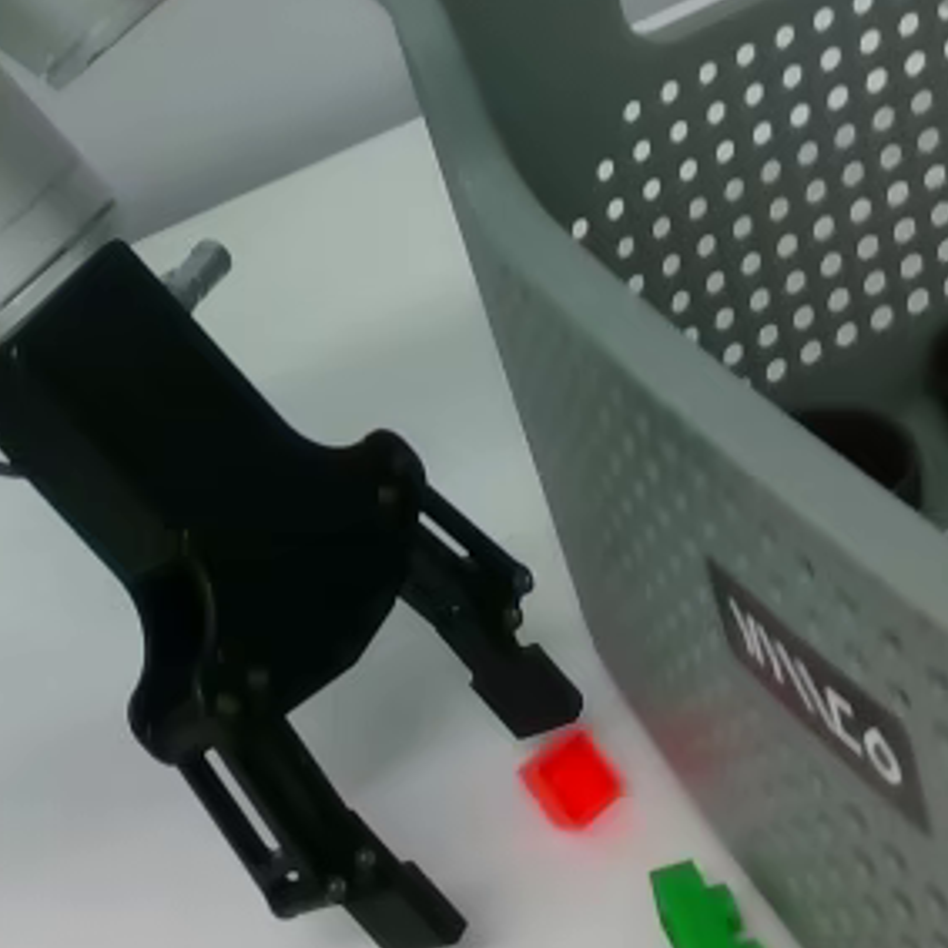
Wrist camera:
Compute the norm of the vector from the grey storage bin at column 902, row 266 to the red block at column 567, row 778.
A straight line from the grey storage bin at column 902, row 266 to the red block at column 567, row 778 would be 15.5 centimetres long.
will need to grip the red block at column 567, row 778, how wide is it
The true width of the red block at column 567, row 778 is 1.8 centimetres.
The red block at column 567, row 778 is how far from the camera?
The z-distance from the camera to the red block at column 567, row 778 is 44.7 centimetres.
